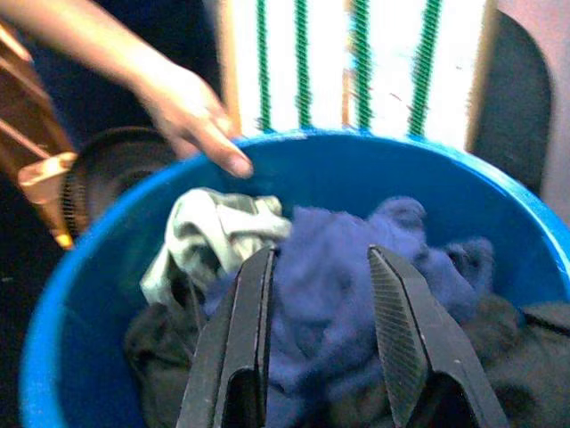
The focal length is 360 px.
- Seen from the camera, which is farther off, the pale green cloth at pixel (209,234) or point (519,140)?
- point (519,140)
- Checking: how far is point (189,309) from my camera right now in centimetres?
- 24.4 cm
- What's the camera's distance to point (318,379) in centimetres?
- 15.7 cm
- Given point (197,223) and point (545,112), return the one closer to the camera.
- point (197,223)
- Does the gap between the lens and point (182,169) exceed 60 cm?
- no
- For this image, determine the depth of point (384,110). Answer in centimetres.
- 33.5 cm
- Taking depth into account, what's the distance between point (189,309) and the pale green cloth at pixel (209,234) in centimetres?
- 5.6 cm
